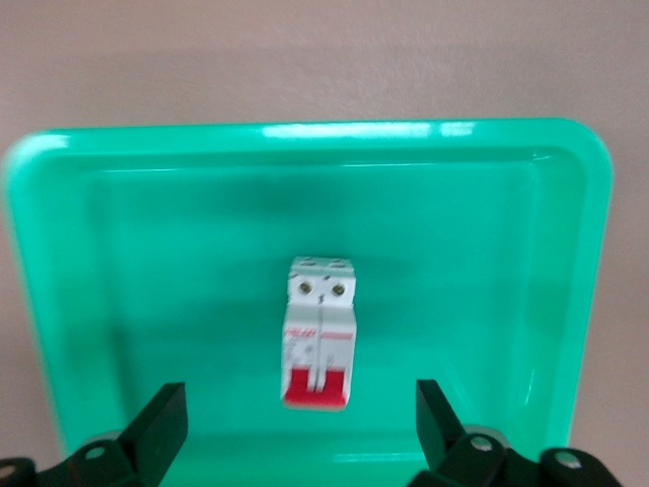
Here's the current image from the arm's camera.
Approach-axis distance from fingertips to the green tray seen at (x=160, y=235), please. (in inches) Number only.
3.5

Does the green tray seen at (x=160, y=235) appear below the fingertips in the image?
no

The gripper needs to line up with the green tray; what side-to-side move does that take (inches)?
left 3.7

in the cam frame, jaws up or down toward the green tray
up

